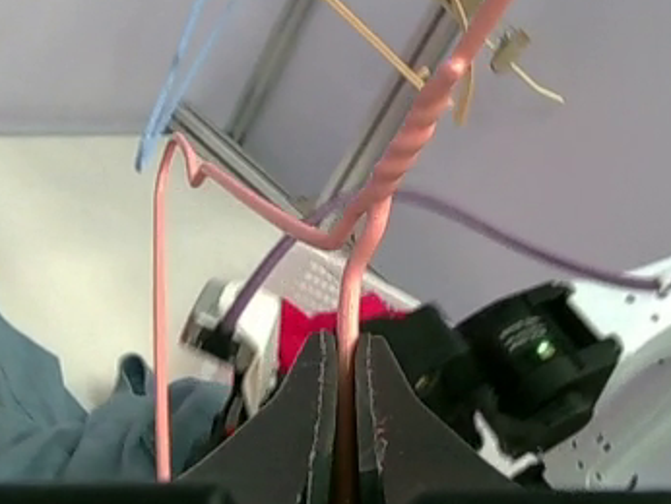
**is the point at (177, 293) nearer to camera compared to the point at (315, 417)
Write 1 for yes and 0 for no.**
0

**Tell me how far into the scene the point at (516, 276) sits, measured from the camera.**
Approx. 101.0 cm.

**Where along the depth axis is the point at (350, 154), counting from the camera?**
Approx. 102.5 cm.

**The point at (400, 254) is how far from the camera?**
Approx. 110.4 cm.

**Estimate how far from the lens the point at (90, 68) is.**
Approx. 102.1 cm.

